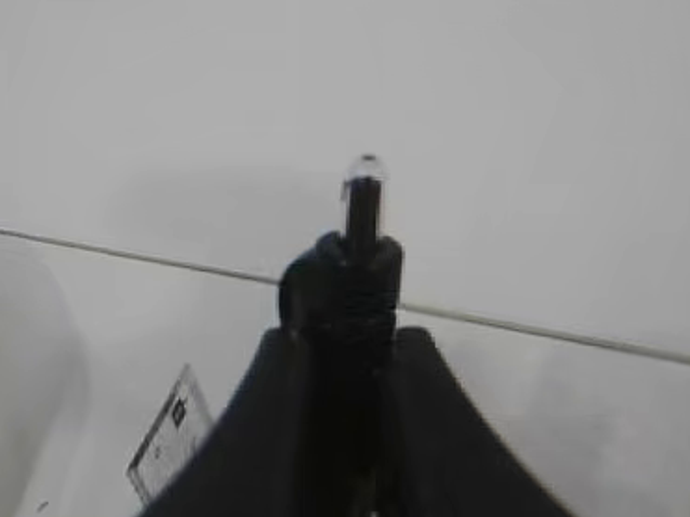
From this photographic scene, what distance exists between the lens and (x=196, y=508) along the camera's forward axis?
0.079 meters

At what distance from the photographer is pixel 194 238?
0.418 meters

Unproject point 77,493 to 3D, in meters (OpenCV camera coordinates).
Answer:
(-0.101, 0.088, 0.359)

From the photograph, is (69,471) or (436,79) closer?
(69,471)

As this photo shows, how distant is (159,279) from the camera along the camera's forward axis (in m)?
0.408

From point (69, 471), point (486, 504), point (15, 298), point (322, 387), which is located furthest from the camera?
point (15, 298)

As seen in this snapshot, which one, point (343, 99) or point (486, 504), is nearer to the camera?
point (486, 504)

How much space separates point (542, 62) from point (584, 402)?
183 mm

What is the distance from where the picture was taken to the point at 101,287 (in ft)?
1.338

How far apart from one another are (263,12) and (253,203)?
0.128m

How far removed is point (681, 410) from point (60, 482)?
0.240 metres

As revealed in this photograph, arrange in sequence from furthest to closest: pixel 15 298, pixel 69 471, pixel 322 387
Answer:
1. pixel 15 298
2. pixel 69 471
3. pixel 322 387

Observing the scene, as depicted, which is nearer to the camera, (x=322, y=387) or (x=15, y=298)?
(x=322, y=387)

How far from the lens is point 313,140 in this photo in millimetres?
442

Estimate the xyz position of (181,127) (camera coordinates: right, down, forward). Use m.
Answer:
(-0.082, -0.065, 0.452)

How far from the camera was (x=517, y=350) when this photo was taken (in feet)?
1.241

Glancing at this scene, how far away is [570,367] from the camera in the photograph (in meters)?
0.373

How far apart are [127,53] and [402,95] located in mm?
151

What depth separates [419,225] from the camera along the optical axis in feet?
1.356

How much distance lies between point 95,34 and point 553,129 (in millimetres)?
250

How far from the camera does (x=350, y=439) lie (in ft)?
0.403

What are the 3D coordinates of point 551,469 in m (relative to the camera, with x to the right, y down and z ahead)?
(0.077, 0.078, 0.352)

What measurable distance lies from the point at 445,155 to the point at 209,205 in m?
0.114
